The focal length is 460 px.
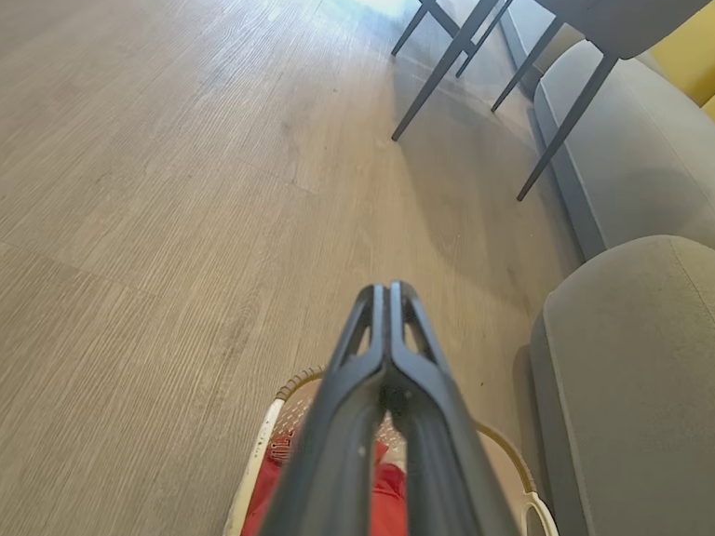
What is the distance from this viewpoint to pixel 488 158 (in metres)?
1.261

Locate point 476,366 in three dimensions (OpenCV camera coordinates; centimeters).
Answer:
(19.7, 16.3, 75.3)

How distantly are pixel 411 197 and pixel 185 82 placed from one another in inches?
19.83

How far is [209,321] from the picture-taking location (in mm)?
609

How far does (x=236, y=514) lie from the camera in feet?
1.130

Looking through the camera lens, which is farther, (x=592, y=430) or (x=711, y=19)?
(x=711, y=19)

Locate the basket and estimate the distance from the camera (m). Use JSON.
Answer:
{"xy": [270, 428], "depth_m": 0.385}

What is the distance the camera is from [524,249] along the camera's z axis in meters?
1.047

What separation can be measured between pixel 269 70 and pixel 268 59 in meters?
0.049

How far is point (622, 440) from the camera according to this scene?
1.716 ft

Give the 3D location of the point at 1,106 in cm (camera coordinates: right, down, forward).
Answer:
(-51.8, -23.5, 67.5)

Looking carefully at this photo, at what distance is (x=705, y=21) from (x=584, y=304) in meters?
1.926

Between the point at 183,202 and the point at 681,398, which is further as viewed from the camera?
the point at 183,202

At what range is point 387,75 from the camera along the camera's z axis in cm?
130.8

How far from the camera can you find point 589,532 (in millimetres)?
516

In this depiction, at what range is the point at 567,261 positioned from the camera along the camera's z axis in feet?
3.614

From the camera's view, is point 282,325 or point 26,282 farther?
point 282,325

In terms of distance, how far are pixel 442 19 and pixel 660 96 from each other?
2.485ft
